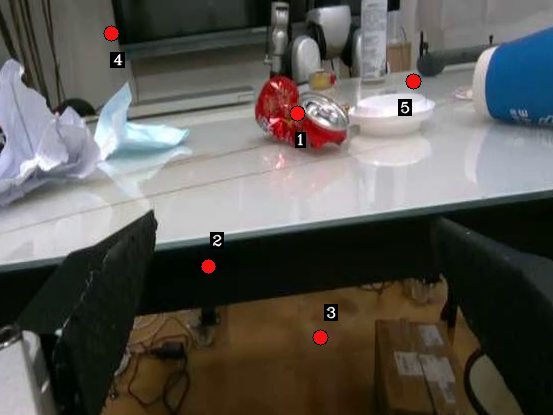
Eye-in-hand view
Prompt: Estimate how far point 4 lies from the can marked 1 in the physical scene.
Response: 100.1 inches

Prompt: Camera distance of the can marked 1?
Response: 12.7 inches

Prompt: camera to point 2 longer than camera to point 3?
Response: no

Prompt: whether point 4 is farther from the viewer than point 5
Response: yes

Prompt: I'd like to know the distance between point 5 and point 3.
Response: 34.6 inches

